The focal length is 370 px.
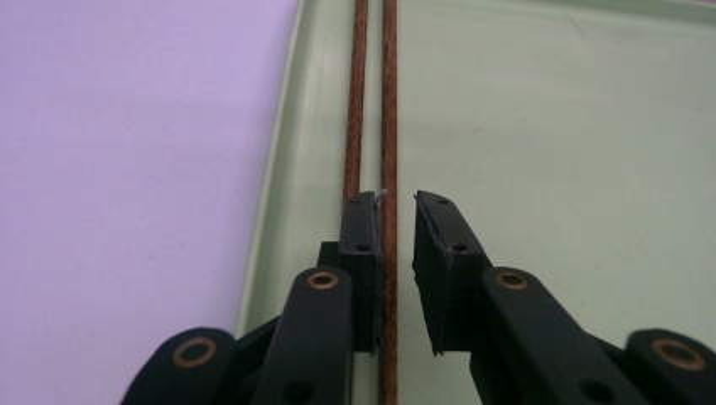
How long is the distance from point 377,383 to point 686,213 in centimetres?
15.1

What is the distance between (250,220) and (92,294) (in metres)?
0.053

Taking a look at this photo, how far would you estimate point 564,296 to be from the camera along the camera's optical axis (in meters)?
0.129

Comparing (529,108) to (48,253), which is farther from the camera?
(529,108)

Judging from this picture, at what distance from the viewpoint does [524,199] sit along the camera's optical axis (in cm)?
14.6

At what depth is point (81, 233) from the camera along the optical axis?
0.121 metres

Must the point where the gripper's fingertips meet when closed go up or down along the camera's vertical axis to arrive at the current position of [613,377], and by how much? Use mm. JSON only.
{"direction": "down", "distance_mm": 16}

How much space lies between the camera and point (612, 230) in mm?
144

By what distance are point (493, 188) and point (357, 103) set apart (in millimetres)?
68

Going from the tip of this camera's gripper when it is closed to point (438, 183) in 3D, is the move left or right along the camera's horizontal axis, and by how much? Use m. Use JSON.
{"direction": "right", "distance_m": 0.021}

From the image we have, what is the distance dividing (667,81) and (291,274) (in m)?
0.221

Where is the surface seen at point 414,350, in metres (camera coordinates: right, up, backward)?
(0.016, -0.043, -0.105)

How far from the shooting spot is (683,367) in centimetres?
5.1

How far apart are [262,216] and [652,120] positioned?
0.191 metres

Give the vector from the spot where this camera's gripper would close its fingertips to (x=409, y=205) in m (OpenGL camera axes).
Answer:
(0.008, 0.005, -0.017)

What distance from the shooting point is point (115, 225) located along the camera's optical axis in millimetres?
124

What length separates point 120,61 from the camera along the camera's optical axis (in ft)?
0.527

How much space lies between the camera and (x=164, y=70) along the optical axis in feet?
0.528

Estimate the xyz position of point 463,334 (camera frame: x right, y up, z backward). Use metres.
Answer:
(0.022, -0.027, -0.075)

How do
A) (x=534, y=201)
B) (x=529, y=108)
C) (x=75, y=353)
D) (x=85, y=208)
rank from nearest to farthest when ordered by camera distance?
(x=75, y=353) → (x=85, y=208) → (x=534, y=201) → (x=529, y=108)

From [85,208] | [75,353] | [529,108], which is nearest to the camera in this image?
[75,353]

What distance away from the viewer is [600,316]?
126 millimetres

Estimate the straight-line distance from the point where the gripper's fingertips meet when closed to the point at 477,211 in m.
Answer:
0.046

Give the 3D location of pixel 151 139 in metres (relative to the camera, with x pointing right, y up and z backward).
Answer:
(-0.081, 0.024, -0.142)

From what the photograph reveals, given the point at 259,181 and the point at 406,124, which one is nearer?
the point at 259,181

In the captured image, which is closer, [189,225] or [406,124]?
[189,225]

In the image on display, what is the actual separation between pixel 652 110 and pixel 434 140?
0.120 meters
